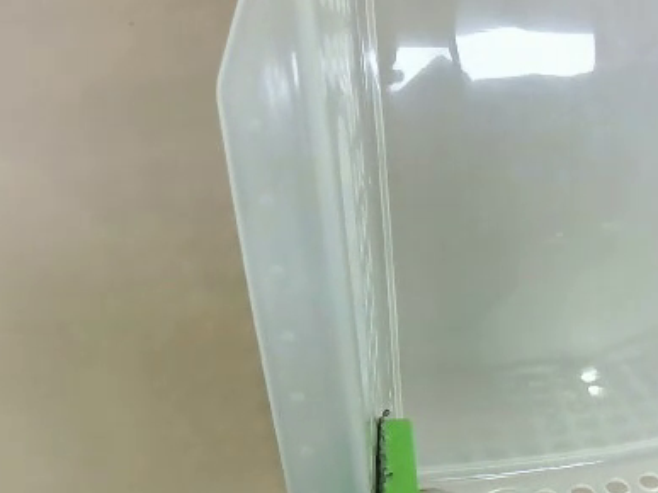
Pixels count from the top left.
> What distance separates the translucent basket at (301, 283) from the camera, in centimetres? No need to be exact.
8 cm
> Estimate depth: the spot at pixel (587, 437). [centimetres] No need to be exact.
19 cm
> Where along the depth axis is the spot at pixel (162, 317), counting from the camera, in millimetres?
195 mm
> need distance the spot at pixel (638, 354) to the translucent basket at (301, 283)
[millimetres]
149 mm
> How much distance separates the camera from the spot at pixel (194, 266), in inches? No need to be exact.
7 in
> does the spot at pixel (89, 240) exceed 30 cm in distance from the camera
no
